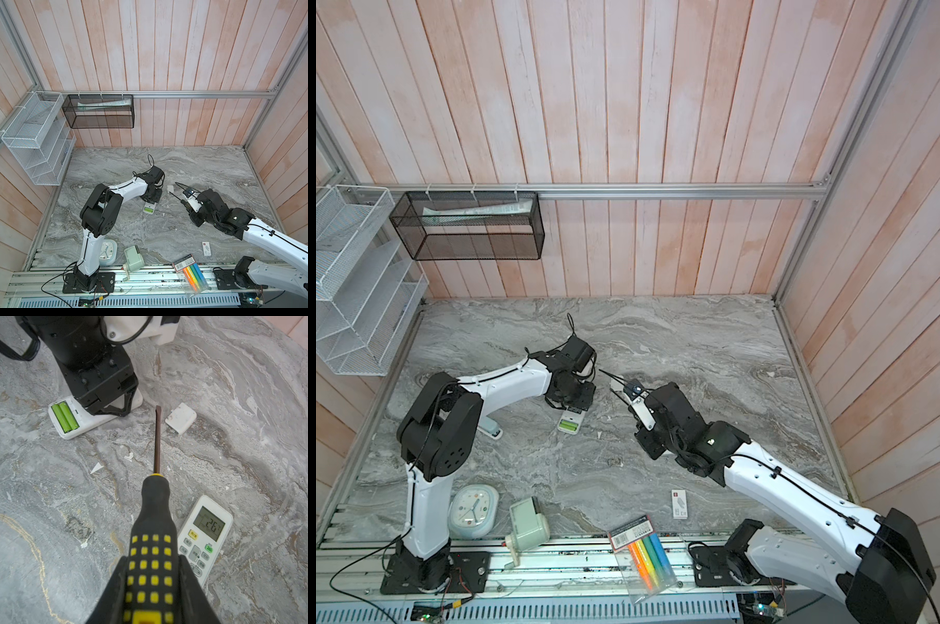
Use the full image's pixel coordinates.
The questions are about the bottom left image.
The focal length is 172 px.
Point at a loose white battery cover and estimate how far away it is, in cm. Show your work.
Position in the image: (181, 418)
Edge pixels: (172, 410), (190, 426)
Size in the image = sqrt((190 - 172)^2 + (426 - 410)^2) = 24 px
Physical size: about 3.8 cm
Distance from the camera = focal length * physical size / size in the image = 172 * 3.8 / 24 = 27.2 cm
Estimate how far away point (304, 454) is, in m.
0.303
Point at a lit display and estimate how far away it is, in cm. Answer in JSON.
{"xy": [209, 523], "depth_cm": 23.2}
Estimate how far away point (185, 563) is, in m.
0.075
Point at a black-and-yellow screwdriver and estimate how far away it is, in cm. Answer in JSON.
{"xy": [154, 529], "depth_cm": 7.8}
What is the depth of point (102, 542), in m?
0.220
